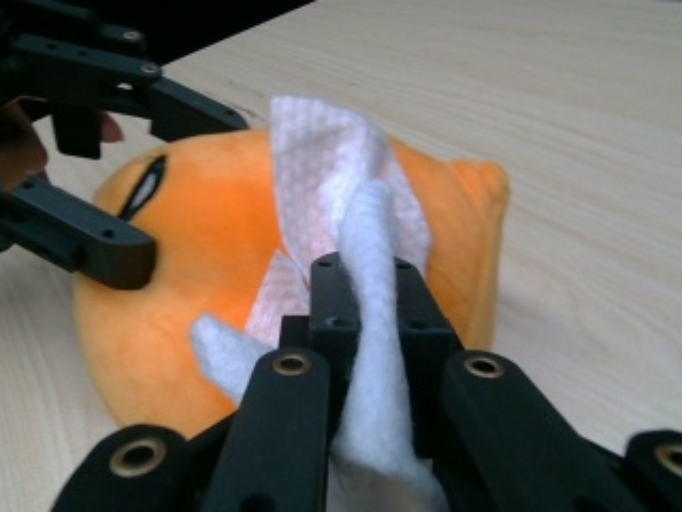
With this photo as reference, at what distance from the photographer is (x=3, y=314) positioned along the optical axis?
0.238 meters

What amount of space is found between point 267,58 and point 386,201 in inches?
15.91

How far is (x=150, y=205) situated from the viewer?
0.409 ft

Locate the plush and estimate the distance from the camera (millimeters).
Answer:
[192, 257], 114 millimeters

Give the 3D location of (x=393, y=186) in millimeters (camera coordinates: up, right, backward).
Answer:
(18, 13, -121)

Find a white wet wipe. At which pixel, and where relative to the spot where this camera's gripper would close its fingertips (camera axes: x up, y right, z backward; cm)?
[325,161], offset (3.3, -0.6, -0.8)

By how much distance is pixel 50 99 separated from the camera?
16.5 centimetres

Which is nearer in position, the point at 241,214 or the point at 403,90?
the point at 241,214

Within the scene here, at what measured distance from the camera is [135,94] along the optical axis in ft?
0.558

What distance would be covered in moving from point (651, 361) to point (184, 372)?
6.53 inches

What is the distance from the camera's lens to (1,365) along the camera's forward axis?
21.2 cm

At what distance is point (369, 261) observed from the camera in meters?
0.090

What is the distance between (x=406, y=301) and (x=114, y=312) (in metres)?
0.076

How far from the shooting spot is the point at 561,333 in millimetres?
188

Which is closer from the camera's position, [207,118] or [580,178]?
[207,118]

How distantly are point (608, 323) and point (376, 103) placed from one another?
9.07 inches

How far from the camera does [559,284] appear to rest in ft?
0.675

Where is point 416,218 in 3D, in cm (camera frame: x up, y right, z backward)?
(0.9, 1.9, -11.7)

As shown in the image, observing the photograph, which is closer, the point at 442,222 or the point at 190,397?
the point at 190,397
